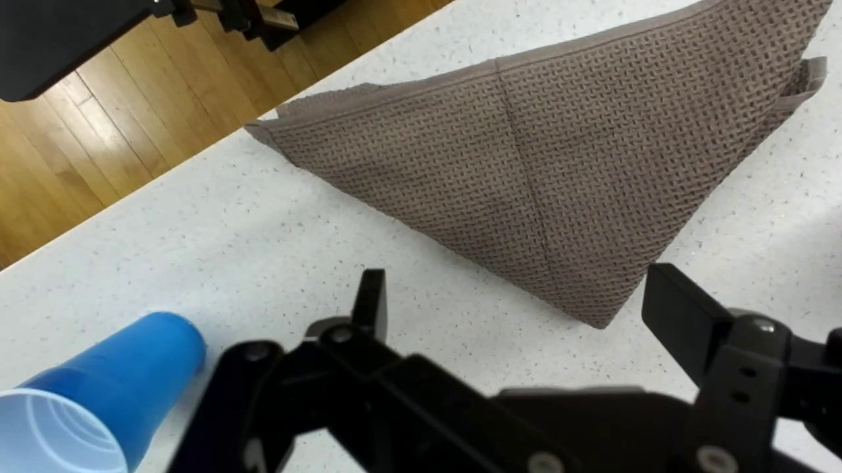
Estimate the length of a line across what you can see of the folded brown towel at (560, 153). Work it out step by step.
Physical size ≈ 17.5 cm
Edges: (535, 49), (603, 328)
Size in pixels = sqrt((603 - 535)^2 + (328 - 49)^2) = 287 px
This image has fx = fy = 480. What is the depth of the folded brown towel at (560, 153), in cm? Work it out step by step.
Depth = focal length * physical size / size in pixels = 480 * 17.5 / 287 = 29.3 cm
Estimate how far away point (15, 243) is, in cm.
138.8
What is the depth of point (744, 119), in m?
0.247
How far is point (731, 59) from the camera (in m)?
0.251
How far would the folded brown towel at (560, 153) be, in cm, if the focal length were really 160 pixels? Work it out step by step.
Depth = focal length * physical size / size in pixels = 160 * 17.5 / 287 = 9.8 cm
